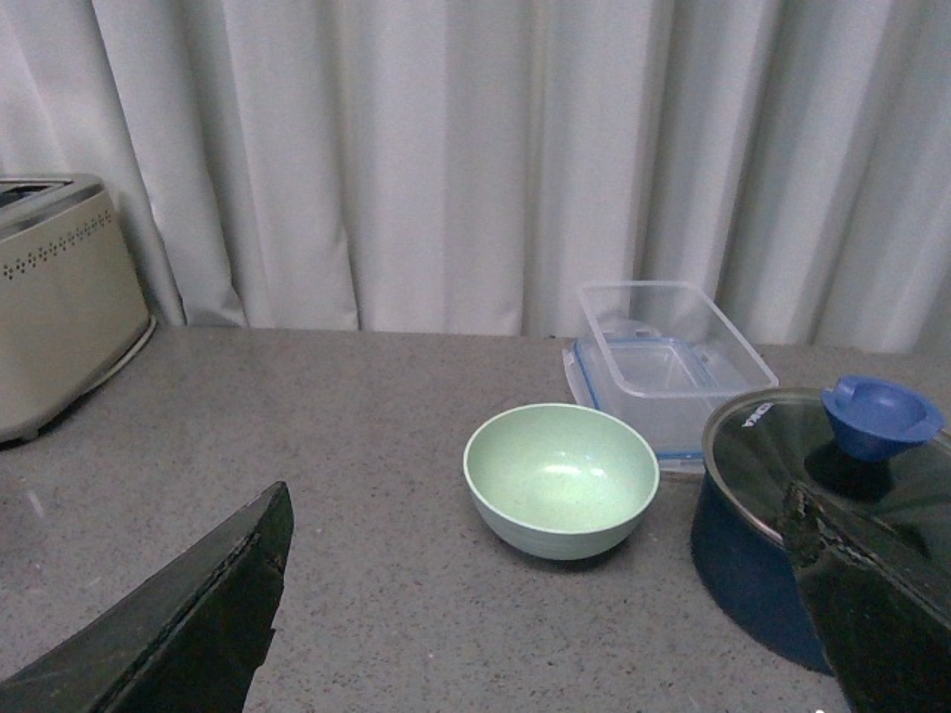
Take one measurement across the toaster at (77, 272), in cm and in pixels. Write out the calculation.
Physical span ≈ 23.0 cm
Edges: (77, 176), (77, 398)
Apparent span = 398 − 176 = 222 px
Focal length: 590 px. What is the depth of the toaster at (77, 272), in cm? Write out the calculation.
Depth = focal length × physical span ÷ apparent span = 590 × 23.0 ÷ 222 = 61.1 cm
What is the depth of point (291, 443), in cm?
53.1
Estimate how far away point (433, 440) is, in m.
0.531
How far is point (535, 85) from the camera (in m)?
0.573
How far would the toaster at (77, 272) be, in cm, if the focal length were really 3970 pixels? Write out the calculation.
Depth = focal length × physical span ÷ apparent span = 3970 × 23.0 ÷ 222 = 411.3 cm
